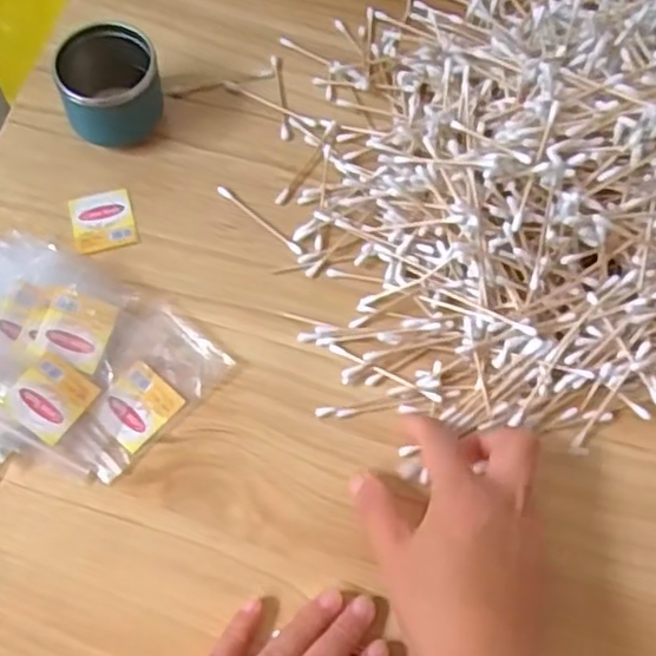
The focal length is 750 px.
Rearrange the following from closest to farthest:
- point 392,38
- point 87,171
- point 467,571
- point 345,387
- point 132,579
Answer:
point 467,571, point 132,579, point 345,387, point 87,171, point 392,38

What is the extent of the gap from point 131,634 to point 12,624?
64mm

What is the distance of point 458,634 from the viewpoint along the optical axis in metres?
0.315

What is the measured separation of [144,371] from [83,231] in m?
0.106

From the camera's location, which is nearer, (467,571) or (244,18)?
(467,571)

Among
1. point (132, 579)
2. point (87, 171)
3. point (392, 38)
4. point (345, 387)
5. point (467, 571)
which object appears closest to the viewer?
point (467, 571)

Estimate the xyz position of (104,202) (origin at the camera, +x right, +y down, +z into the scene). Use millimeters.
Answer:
(-146, -82, 479)

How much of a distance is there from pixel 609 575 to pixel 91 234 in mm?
359

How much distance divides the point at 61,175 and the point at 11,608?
274 mm

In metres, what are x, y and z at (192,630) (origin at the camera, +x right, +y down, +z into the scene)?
(-0.069, 0.154, 0.369)

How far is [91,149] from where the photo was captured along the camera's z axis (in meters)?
0.497

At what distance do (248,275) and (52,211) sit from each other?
0.135 m

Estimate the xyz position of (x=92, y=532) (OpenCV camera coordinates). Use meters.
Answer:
(-0.127, 0.111, 0.389)

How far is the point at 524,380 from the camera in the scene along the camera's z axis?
43.5 centimetres

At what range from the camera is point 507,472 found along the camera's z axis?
0.370m

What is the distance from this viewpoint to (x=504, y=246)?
17.25 inches

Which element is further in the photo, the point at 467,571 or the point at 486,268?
the point at 486,268

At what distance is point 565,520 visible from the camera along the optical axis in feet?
1.364

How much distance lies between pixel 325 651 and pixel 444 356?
0.178 meters

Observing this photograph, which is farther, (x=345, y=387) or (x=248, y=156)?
(x=248, y=156)

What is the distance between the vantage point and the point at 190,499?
0.401 metres

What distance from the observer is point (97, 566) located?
38.2 centimetres

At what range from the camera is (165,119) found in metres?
0.512
